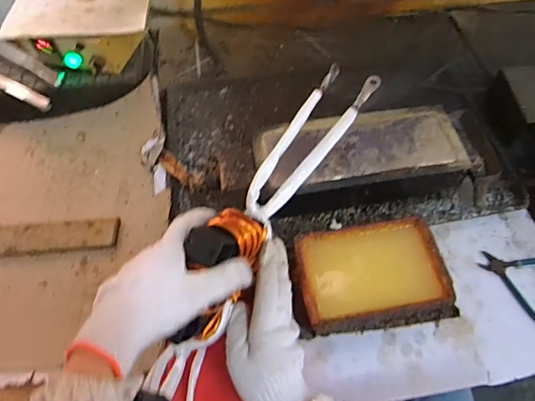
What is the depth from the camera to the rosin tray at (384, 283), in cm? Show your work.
Opposite edges: (296, 289), (445, 265)
Actual size parallel to the image plane ≈ 21.9 cm
Size in pixels = √((445 − 296)² + (289 − 265)²) = 151 px
Focal length ≈ 410 px
Depth = focal length × actual size / size in pixels = 410 × 21.9 / 151 = 59.5 cm
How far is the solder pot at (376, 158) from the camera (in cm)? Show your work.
Opposite edges: (256, 167), (457, 133)
Actual size parallel to the image plane ≈ 35.4 cm
Size in pixels = √((457 − 256)² + (167 − 133)²) = 204 px
Depth = focal length × actual size / size in pixels = 410 × 35.4 / 204 = 71.1 cm
